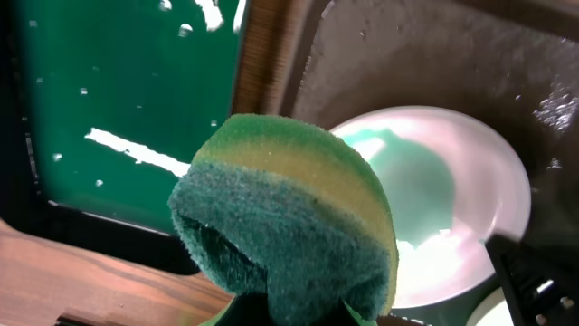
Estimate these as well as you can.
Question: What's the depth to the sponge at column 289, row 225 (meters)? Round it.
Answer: Looks like 0.06 m.

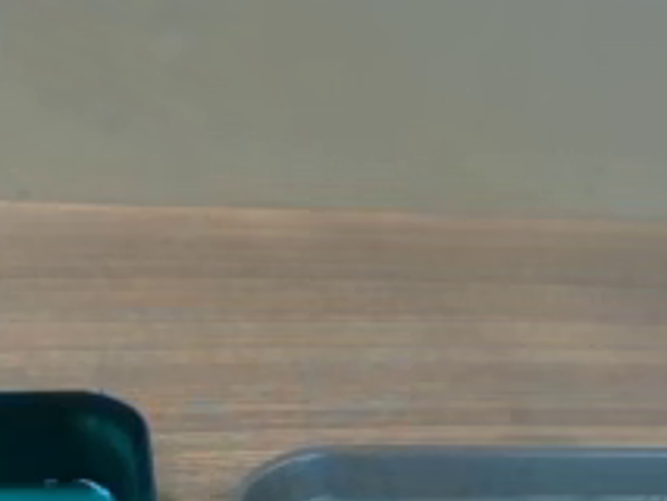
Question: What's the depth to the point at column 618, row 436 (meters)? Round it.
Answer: Looks like 0.45 m.

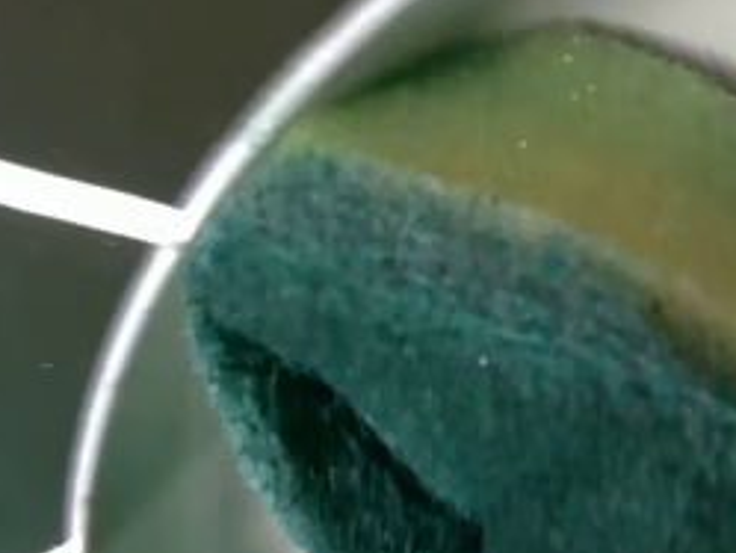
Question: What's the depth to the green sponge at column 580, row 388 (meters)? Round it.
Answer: Looks like 0.06 m.

